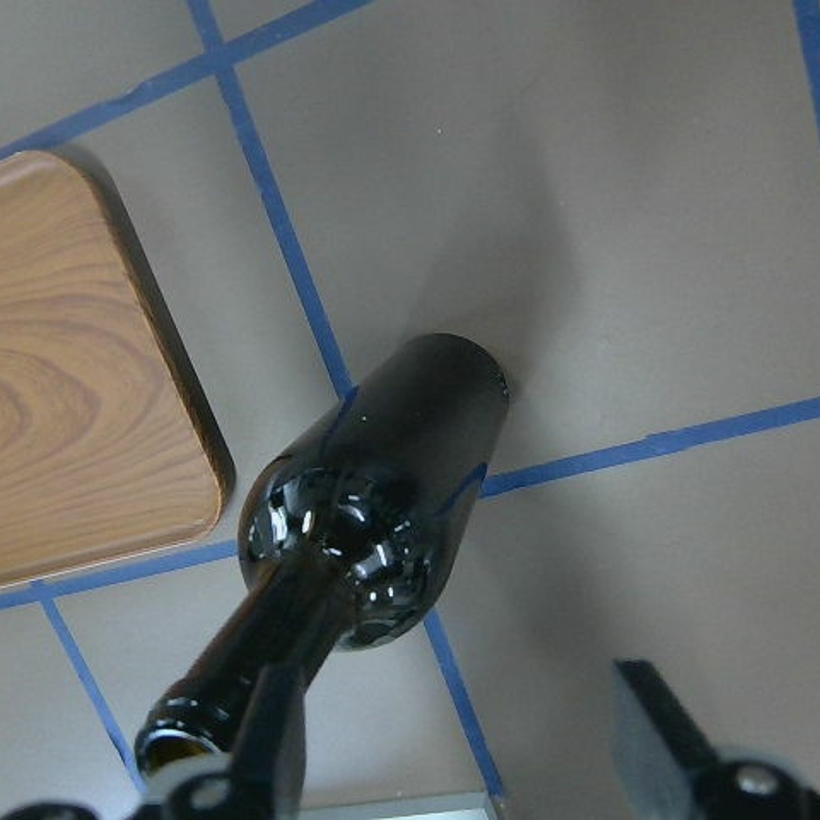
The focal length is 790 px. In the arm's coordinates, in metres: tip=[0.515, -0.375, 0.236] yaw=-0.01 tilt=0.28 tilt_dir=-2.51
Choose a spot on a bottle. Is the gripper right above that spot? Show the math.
Bottle: at (352, 520)
Going straight down, the gripper lands at: (534, 391)
Error right in the picture ≈ -0.040 m
Error up in the picture ≈ 0.007 m, ignoring height (the point only appears below the landing spot because of the viewpoint)
Picture right, in the arm's axes = (cos(yaw), sin(yaw)) = (cos(-0.01), sin(-0.01)) = (1.000, -0.010)
Picture up, in the arm's axes = (-sin(yaw), cos(yaw)) = (0.010, 1.000)
Move = error right × picture right + error up × picture up = -0.040 × (1.000, -0.010) + 0.007 × (0.010, 1.000) = (-0.040, 0.007) m
Goal = tip + move = (0.515, -0.375) + (-0.040, 0.007) = (0.475, -0.368) m
Distance to move = √((-0.040)² + 0.007²) = 0.041 m
Lined up (within 0.02 m)? 0.041 ≥ 0.02, so no
